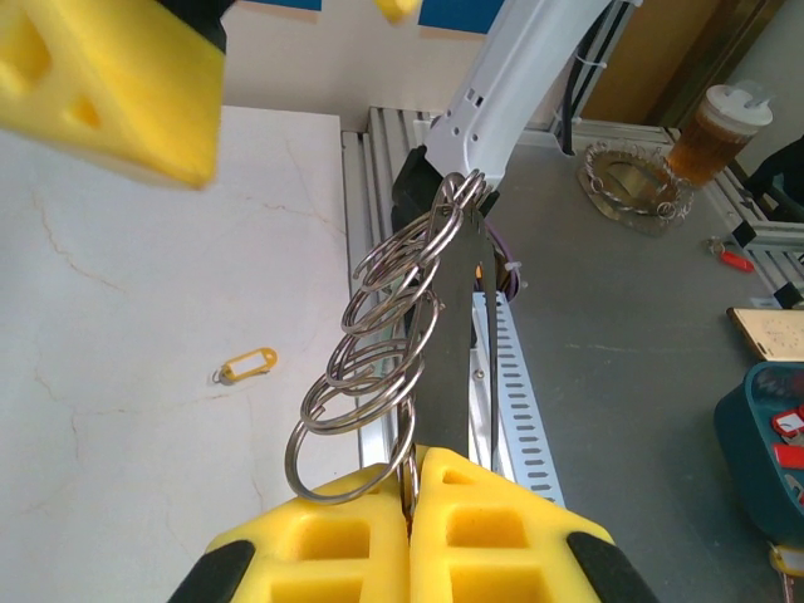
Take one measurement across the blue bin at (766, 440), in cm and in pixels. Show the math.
True span ~ 14.5 cm
Opposite edges: (759, 364), (759, 526)
Span in pixels = 526 - 364 = 162 px
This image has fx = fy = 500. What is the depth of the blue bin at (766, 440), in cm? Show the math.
Depth = focal length * true span / span in pixels = 500 * 14.5 / 162 = 44.8 cm
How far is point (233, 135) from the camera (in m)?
0.632
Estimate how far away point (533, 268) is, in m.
0.586
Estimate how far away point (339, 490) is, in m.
0.077
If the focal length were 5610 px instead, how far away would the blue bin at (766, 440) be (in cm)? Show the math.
Depth = focal length * true span / span in pixels = 5610 * 14.5 / 162 = 502.1 cm
